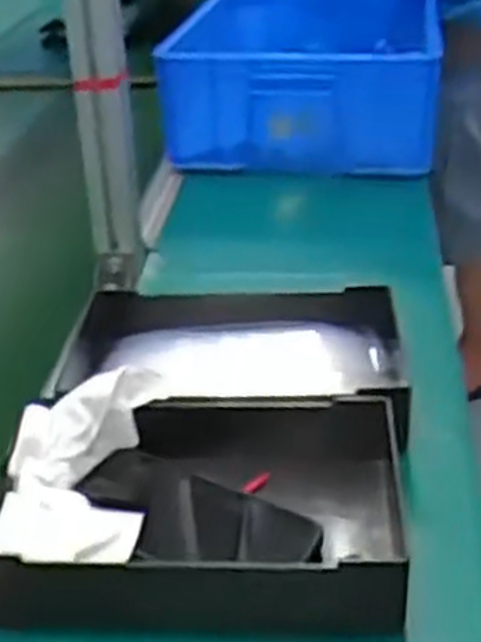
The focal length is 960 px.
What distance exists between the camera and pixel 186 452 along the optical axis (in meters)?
0.695

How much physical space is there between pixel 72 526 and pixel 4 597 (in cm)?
5.9

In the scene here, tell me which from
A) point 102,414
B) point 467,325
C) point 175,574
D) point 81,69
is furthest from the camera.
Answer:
point 467,325

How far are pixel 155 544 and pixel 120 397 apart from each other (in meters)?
0.128

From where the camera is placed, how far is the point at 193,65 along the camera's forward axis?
1154 mm

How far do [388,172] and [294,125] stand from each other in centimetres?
13.1

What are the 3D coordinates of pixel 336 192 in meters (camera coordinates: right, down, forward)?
(0.120, -0.162, 1.203)

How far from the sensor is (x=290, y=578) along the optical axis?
0.537m

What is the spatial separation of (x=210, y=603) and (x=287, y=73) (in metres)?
0.742

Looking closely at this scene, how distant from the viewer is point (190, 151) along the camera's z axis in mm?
1205

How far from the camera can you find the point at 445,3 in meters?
1.555

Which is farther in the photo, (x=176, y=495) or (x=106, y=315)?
(x=106, y=315)

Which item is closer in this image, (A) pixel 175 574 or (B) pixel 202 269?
(A) pixel 175 574

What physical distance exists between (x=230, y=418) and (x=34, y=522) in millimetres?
156

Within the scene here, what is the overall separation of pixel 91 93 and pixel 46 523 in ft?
1.405

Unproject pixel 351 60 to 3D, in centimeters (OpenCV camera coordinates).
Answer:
(13.0, -30.4, 111.1)

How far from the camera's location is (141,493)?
70.8cm

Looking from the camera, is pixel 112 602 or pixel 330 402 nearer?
pixel 112 602

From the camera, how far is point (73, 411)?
2.159 ft

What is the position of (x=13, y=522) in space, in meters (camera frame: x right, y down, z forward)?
(-0.139, 0.122, 0.595)

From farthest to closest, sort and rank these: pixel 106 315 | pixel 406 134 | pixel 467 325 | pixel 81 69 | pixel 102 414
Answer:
1. pixel 467 325
2. pixel 406 134
3. pixel 81 69
4. pixel 106 315
5. pixel 102 414

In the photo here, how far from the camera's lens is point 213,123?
3.884 ft

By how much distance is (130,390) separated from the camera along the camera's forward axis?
2.215 ft
